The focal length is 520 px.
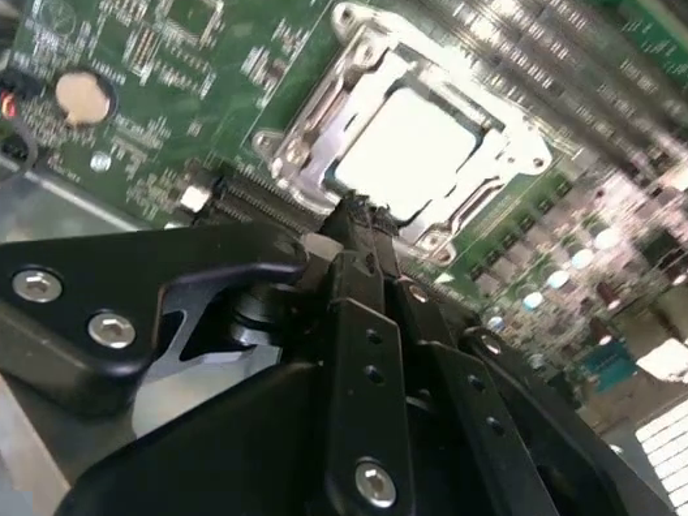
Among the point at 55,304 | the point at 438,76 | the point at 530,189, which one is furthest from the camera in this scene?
the point at 530,189

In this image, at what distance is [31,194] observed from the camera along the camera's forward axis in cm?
20.1

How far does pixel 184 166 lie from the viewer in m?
0.211

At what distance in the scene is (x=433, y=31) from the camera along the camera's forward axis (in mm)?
180

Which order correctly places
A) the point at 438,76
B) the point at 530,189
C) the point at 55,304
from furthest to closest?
the point at 530,189, the point at 438,76, the point at 55,304

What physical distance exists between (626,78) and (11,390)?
20.8 cm

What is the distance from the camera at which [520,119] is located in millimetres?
198

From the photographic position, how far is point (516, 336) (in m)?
0.261

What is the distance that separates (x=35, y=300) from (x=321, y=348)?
0.152 feet

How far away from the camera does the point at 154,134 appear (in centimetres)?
20.3

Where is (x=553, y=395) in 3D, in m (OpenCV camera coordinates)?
(0.043, 0.029, 0.109)

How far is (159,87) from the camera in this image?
7.60 inches

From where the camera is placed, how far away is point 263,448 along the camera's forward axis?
0.068 metres

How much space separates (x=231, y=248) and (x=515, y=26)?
0.137 m

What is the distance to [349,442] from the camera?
0.219ft

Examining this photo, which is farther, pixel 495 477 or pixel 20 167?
pixel 20 167

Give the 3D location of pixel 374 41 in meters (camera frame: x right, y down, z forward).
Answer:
(0.011, -0.075, 0.179)

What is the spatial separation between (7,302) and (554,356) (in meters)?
0.258

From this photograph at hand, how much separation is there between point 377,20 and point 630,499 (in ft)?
0.513

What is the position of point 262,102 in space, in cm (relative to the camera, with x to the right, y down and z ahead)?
(-3.1, -5.9, 19.6)

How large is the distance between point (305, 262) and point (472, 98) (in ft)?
0.376

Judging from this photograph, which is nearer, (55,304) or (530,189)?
(55,304)

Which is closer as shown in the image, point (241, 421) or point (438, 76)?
point (241, 421)
